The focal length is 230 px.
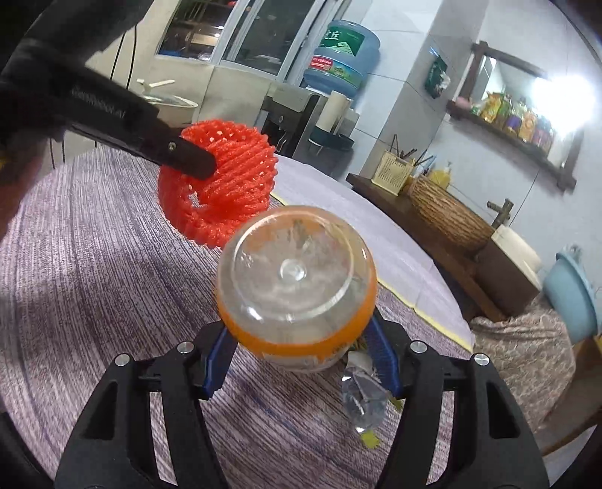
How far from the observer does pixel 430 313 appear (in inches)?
12.18

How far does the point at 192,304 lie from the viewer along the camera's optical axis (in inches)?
7.13

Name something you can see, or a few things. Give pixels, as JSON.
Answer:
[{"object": "crushed clear wrapper", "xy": [363, 399]}]

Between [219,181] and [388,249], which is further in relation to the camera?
[388,249]

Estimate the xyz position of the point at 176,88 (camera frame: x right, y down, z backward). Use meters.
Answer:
(-0.564, -0.698, -0.754)

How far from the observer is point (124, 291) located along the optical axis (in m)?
0.154

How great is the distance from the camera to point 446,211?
62.8 centimetres

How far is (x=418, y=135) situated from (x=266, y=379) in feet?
3.892

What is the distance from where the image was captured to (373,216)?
1.756 feet

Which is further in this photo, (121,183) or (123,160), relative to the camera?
(123,160)

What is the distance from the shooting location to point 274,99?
96.9 cm

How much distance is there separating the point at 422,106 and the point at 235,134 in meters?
1.081

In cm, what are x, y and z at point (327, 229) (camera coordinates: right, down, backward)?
(1.0, -0.6, -9.2)

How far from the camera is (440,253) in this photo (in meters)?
0.612

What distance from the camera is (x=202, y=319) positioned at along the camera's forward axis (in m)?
0.174

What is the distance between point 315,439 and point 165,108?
818 mm

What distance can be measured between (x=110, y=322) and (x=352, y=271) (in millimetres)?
182

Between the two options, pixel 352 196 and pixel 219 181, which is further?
pixel 352 196
